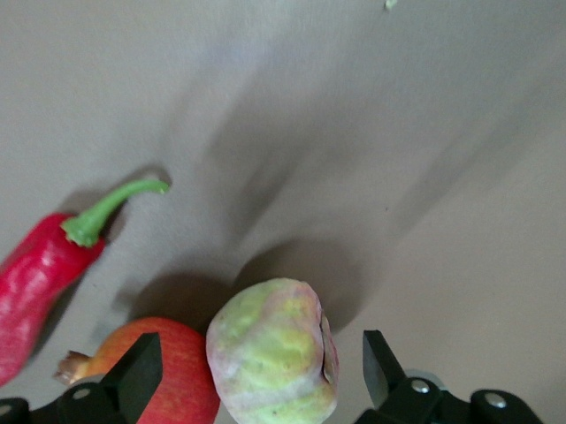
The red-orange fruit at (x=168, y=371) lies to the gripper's left.
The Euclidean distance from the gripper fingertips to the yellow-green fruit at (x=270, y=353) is 1.0 centimeters.
